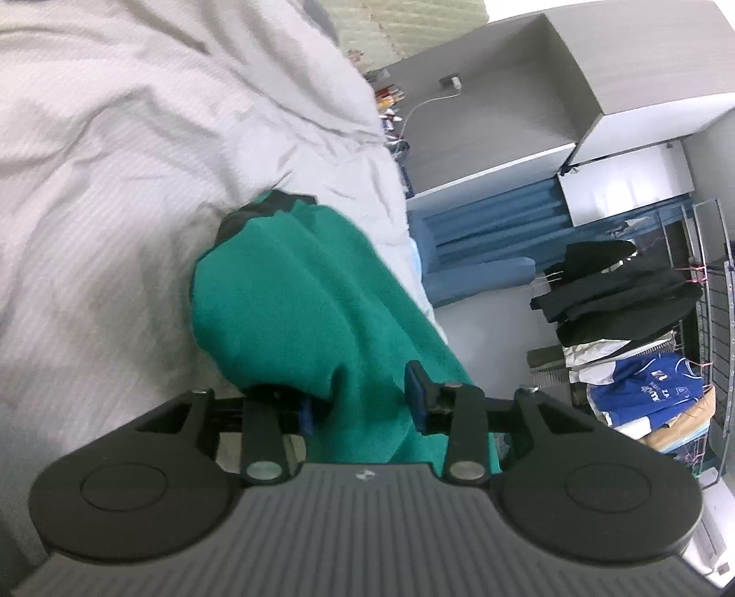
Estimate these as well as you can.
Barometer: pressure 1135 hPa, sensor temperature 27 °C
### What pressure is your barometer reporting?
My barometer is reporting 1135 hPa.

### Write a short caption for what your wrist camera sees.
Green cloth on a bed

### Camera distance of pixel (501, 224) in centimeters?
The depth of pixel (501, 224) is 223 centimeters.

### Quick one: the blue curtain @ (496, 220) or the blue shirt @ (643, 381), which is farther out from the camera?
Of the blue shirt @ (643, 381) and the blue curtain @ (496, 220), the more remote from the camera is the blue curtain.

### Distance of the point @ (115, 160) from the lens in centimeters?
The image puts the point @ (115, 160) at a depth of 20 centimeters.

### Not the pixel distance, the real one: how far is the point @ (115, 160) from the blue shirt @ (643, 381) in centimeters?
A string stretched from the point @ (115, 160) to the blue shirt @ (643, 381) would measure 205 centimeters.

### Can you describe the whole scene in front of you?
A green cloth with a dark edge lies on a bed covered in wrinkled grey fabric, just beyond the black gripper. Behind it are grey shelving, a blue curtain and a metal rack hung with clothes. The room appears tilted in the view.

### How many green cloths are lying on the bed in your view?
There is one green cloth on the bed.

